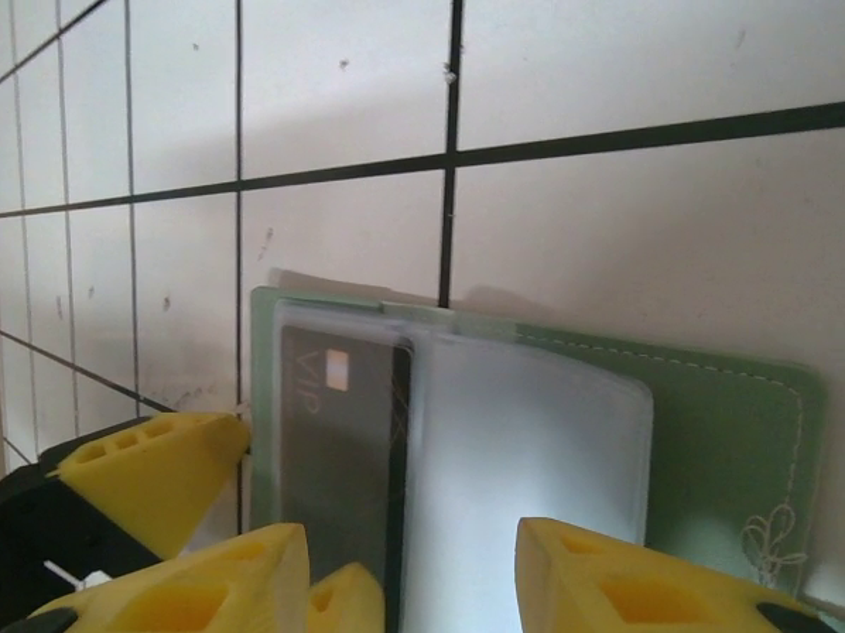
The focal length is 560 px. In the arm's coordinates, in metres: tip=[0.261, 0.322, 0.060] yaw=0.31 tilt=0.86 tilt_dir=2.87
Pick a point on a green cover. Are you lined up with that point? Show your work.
Green cover: at (735, 417)
Going straight down, the gripper lands at: (536, 496)
Gap right in the image ~ 0.036 m
Gap up in the image ~ 0.020 m
Image right, in the arm's axes = (cos(yaw), sin(yaw)) = (cos(0.31), sin(0.31)) = (0.952, 0.305)
Image up, in the arm's axes = (-sin(yaw), cos(yaw)) = (-0.305, 0.952)
Move = gap right * image right + gap up * image up = 0.036 * (0.952, 0.305) + 0.020 * (-0.305, 0.952) = (0.028, 0.030) m
Target = tip + move = (0.261, 0.322) + (0.028, 0.030) = (0.289, 0.352) m
Length of the move = sqrt(0.028**2 + 0.030**2) = 0.041 m
Lined up (within 0.02 m)? 0.041 >= 0.02, so no
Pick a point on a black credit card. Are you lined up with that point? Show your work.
Black credit card: at (346, 385)
Going straight down, the gripper lands at: (536, 496)
Gap right in the image ~ -0.057 m
Gap up in the image ~ 0.021 m
Image right, in the arm's axes = (cos(yaw), sin(yaw)) = (cos(0.31), sin(0.31)) = (0.952, 0.305)
Image up, in the arm's axes = (-sin(yaw), cos(yaw)) = (-0.305, 0.952)
Move = gap right * image right + gap up * image up = -0.057 * (0.952, 0.305) + 0.021 * (-0.305, 0.952) = (-0.061, 0.003) m
Target = tip + move = (0.261, 0.322) + (-0.061, 0.003) = (0.200, 0.325) m
Length of the move = sqrt((-0.061)**2 + 0.003**2) = 0.061 m
Lined up (within 0.02 m)? 0.061 >= 0.02, so no
